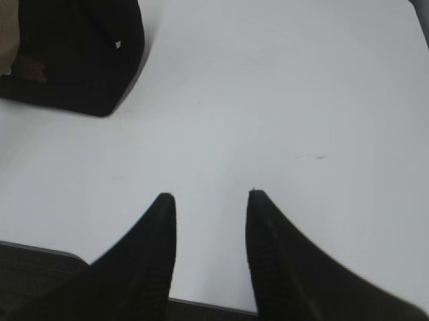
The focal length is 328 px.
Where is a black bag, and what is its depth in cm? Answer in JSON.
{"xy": [81, 54], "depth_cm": 38.4}
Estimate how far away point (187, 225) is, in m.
0.351
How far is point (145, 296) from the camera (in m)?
0.065
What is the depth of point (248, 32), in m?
0.547
